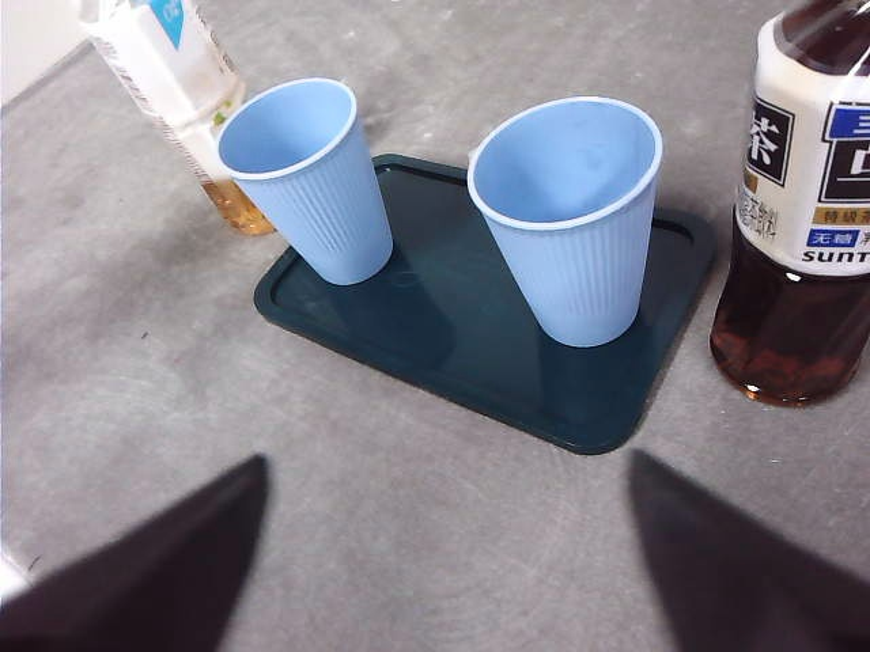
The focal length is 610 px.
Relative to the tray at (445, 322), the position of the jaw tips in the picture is lower.
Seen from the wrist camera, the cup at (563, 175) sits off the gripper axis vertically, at 29 mm up.
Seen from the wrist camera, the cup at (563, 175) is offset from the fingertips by 60 mm right.
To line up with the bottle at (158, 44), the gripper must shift left.
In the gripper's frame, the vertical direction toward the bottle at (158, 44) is up.
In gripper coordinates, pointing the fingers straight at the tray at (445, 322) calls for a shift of 1 mm left and 60 mm down.
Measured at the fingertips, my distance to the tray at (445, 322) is 244 mm.
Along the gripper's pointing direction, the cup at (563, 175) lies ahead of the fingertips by 217 mm.
